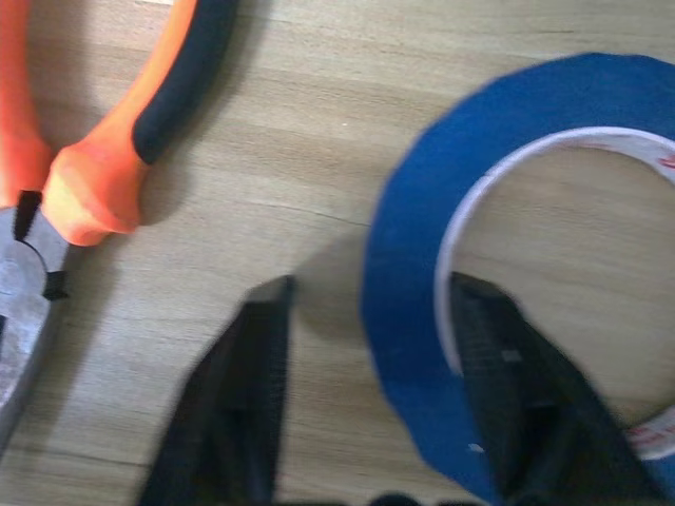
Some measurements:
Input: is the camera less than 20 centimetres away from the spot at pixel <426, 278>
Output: yes
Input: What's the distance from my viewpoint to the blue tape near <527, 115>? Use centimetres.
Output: 10.0
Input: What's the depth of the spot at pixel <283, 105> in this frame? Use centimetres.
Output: 10.7
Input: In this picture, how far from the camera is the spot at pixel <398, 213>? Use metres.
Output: 0.104
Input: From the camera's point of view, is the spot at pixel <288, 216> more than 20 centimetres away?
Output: no
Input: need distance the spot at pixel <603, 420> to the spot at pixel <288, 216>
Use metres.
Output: 0.079
